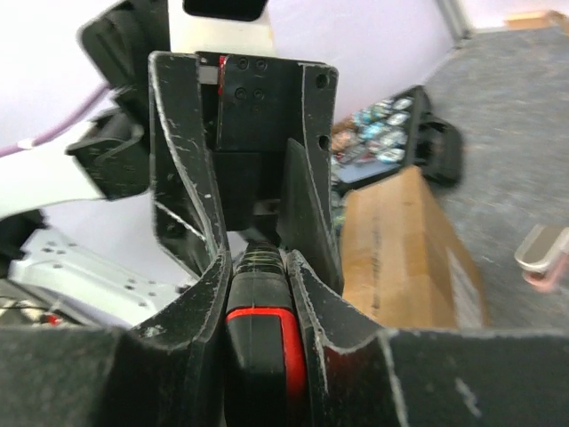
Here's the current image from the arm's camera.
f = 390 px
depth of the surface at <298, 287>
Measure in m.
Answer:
In this image, the depth of the surface at <298, 287> is roughly 0.106 metres.
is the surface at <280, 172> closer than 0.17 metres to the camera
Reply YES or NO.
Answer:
NO
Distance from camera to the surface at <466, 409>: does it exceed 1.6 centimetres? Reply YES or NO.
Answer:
YES
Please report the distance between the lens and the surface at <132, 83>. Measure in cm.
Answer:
Looking through the camera, the surface at <132, 83> is about 26.1 centimetres away.
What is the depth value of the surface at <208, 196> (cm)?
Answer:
Measured from the camera, the surface at <208, 196> is 16.9 centimetres away.
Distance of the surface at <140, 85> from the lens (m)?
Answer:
The estimated depth of the surface at <140, 85> from the camera is 0.262 metres.
